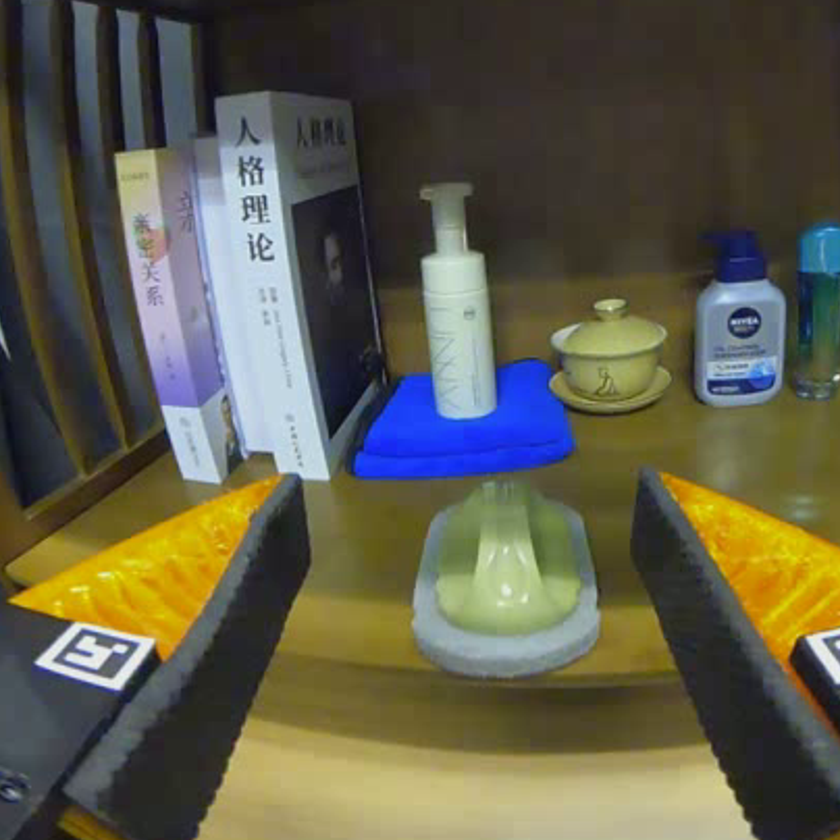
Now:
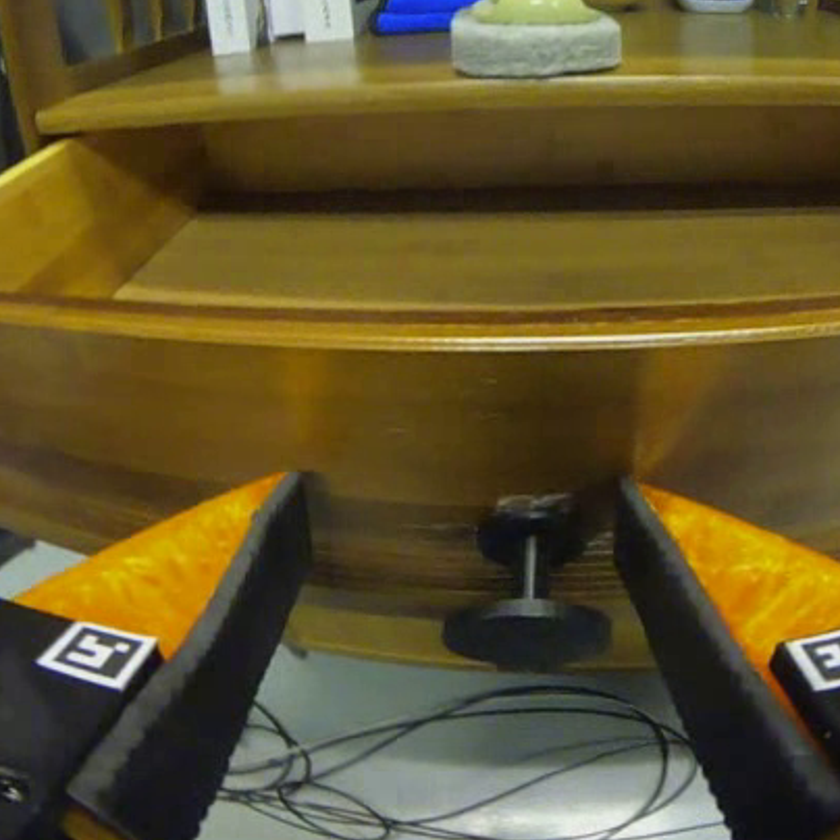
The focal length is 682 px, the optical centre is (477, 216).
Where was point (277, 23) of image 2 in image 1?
[248, 441]
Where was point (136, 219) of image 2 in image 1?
hidden
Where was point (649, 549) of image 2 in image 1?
on the gripper
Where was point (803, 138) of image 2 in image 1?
hidden
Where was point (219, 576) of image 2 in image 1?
on the gripper
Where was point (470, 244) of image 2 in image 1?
hidden
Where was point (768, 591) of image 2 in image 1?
on the gripper
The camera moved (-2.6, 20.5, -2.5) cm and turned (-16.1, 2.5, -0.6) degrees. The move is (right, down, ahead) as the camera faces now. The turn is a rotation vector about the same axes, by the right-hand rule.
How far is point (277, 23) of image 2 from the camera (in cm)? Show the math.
Match in image 1: (248, 441)
Lens distortion: too large to triangulate
Depth by eye: about 45.6 cm
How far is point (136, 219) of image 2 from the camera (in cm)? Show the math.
Match in image 1: hidden, so can't triangulate
Depth by eye: about 37.2 cm
